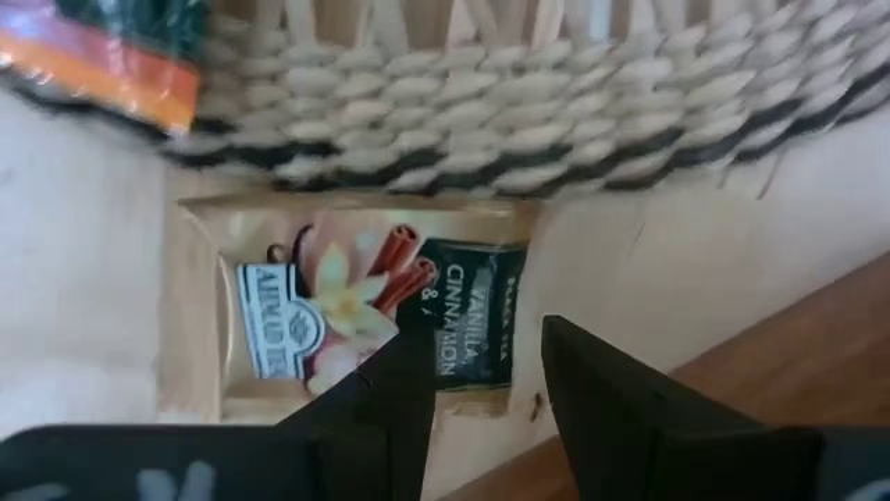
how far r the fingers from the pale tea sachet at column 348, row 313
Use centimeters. Approx. 3.4cm.
